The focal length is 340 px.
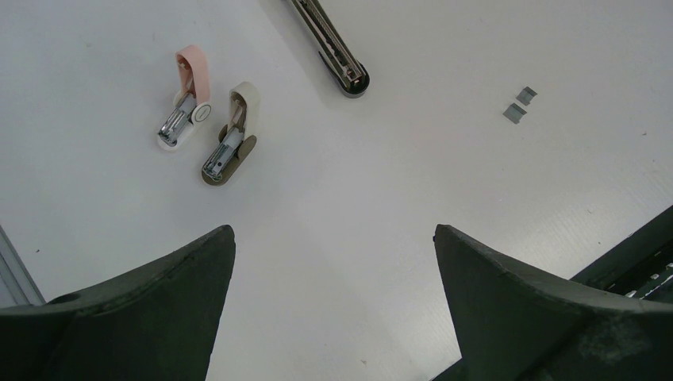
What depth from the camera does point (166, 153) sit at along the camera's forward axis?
35.2 centimetres

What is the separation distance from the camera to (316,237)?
0.339m

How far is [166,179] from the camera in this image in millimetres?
350

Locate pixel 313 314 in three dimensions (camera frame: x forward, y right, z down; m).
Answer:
(0.332, -0.025, 0.118)

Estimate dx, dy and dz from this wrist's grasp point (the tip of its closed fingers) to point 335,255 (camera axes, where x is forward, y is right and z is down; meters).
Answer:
(0.187, -0.002, 0.043)

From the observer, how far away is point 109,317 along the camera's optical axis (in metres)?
0.068

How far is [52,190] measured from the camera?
35.3cm

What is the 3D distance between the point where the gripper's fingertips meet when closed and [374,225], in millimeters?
192

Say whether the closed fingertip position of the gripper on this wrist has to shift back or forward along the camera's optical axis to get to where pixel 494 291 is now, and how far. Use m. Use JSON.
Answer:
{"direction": "back", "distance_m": 0.055}

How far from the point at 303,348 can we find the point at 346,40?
313 millimetres

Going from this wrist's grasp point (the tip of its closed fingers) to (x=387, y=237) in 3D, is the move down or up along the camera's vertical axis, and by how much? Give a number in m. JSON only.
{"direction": "down", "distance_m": 0.026}

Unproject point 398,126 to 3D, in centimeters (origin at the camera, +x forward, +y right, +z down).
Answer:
(34.5, 5.9, -6.8)

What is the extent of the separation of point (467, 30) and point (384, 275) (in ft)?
0.868

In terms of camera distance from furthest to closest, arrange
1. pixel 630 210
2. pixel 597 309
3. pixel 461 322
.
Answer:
pixel 630 210, pixel 461 322, pixel 597 309

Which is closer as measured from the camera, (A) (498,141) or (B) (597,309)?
(B) (597,309)

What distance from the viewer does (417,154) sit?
34.2cm

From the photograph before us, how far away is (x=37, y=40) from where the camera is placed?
368 millimetres

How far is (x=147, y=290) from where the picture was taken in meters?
0.081

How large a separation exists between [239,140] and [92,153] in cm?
16.5

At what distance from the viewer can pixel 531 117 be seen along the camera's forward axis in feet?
1.119

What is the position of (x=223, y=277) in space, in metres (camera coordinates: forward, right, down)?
(0.133, -0.045, 0.033)

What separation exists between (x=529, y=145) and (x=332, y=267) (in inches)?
9.03

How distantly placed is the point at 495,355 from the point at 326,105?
295 millimetres

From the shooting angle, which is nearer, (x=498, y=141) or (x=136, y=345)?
(x=136, y=345)

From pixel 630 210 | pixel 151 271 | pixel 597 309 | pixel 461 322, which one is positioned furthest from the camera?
pixel 630 210

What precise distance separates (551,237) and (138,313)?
0.356 metres

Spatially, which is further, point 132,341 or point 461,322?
point 461,322
